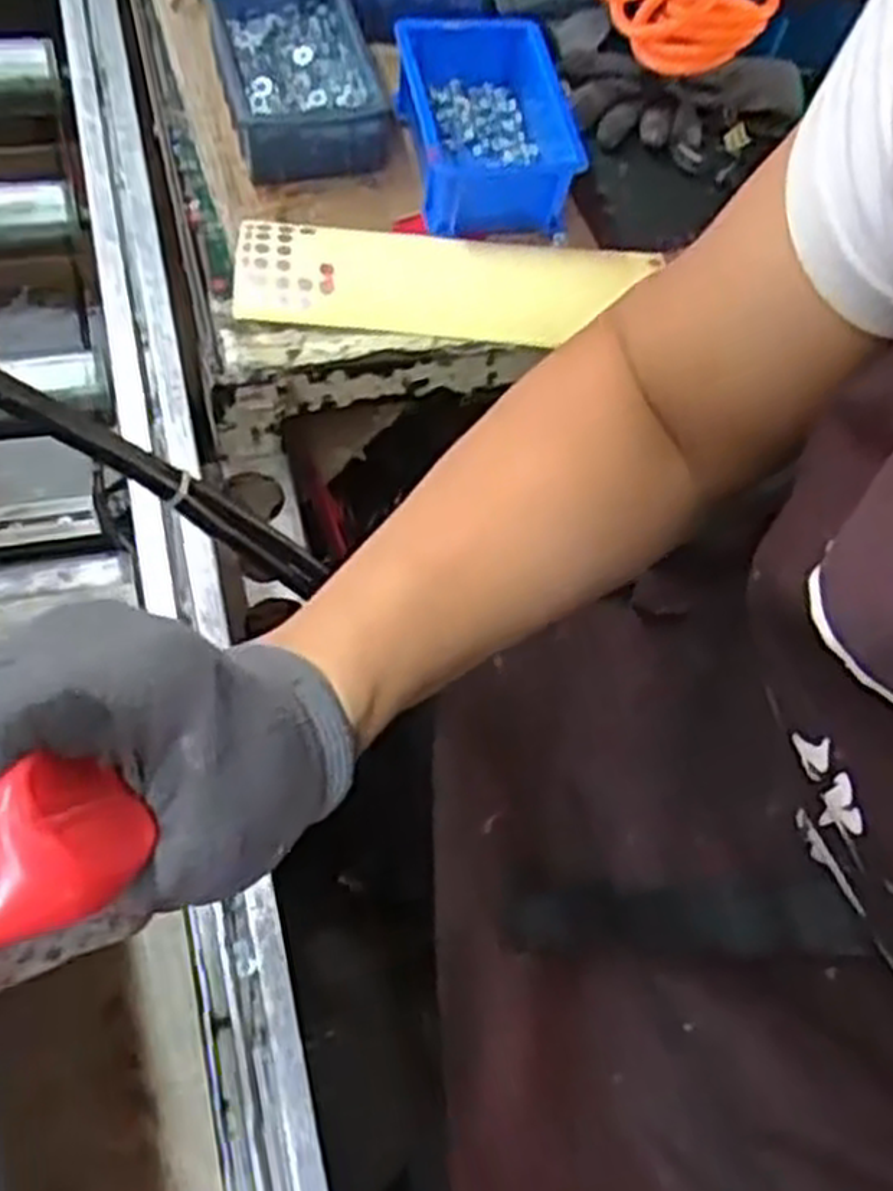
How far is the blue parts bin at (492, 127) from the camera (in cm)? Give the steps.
Endpoints: (487, 17), (487, 238)
Actual size ≈ 14.4 cm
Size in the image = 238 - 17 = 221 px
Focal length ≈ 1080 px
Distance = focal length · actual size / size in the image = 1080 · 14.4 / 221 = 70.4 cm
